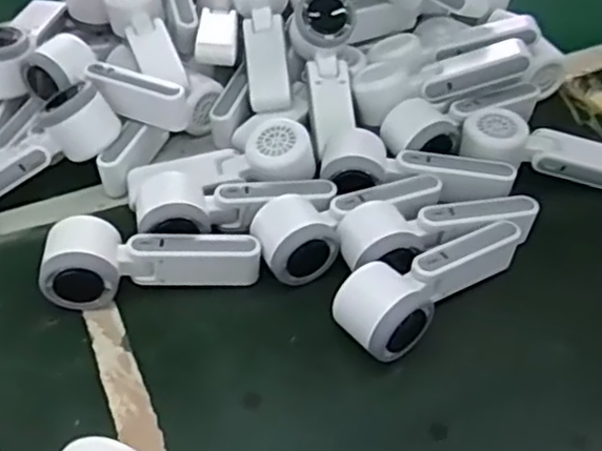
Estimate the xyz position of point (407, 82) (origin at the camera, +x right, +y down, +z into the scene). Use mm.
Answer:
(102, -136, 678)

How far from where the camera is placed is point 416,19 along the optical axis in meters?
0.781

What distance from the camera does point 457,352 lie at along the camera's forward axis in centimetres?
54.0

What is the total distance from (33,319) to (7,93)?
0.251 meters

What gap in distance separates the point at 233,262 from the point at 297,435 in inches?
5.67

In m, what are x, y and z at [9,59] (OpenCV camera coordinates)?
(-0.274, -0.157, 0.659)

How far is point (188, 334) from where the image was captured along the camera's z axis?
1.786 ft

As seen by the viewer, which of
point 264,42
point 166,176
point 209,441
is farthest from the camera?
point 264,42

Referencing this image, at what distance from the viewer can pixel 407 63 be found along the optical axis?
2.294 feet

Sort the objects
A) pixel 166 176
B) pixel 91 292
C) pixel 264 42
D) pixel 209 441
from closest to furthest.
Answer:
pixel 209 441 → pixel 91 292 → pixel 166 176 → pixel 264 42

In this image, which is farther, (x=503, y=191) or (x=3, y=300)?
(x=503, y=191)

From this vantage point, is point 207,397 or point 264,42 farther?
point 264,42

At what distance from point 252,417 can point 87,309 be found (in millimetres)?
158

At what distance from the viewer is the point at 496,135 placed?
0.643m

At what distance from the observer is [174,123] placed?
644mm

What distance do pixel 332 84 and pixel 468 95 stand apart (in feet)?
0.425

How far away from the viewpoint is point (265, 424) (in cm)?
49.3

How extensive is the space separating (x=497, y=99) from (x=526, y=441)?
343 millimetres

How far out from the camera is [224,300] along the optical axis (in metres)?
0.570

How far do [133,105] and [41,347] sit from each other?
0.773 feet

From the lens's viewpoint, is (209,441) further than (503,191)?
No

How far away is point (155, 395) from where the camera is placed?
506mm

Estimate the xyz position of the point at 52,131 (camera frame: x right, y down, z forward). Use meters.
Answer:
(-0.223, -0.084, 0.627)
